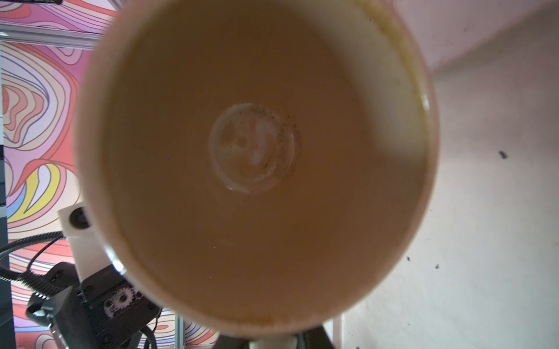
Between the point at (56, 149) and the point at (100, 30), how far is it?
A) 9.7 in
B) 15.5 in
B) 15.5 in
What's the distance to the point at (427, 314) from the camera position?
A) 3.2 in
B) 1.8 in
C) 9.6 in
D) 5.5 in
D) 5.5 in
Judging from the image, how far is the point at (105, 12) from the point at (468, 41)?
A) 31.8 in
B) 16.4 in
A) 31.8 in
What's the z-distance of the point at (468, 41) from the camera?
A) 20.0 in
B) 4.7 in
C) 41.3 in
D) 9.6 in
B) 4.7 in
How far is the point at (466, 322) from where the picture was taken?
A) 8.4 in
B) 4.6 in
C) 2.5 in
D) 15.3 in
B) 4.6 in
